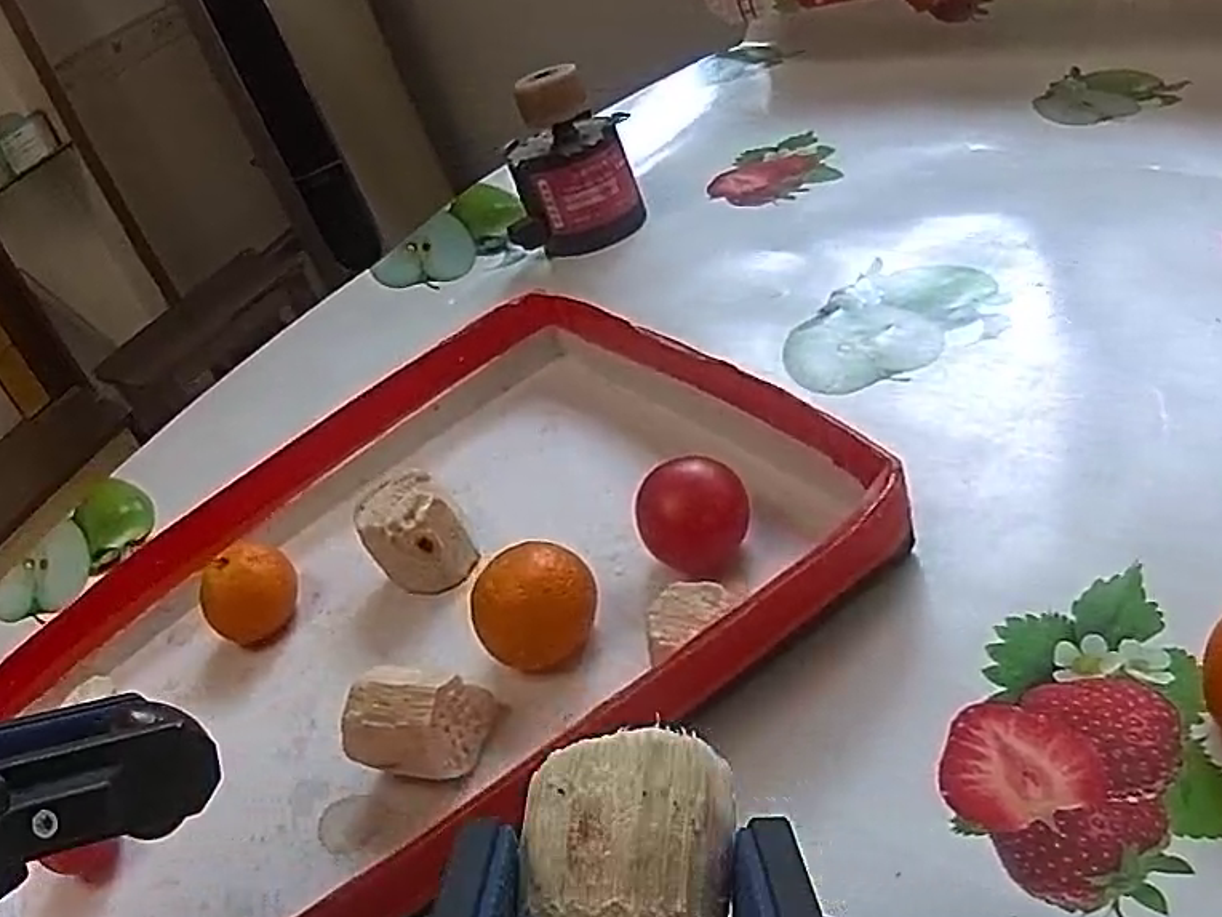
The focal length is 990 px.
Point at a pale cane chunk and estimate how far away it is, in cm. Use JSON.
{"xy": [410, 527], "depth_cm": 29.8}
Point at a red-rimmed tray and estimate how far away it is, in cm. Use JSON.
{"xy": [533, 412], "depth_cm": 37.1}
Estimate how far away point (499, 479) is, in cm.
34.4
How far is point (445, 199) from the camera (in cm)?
208.3
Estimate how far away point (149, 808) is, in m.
0.18
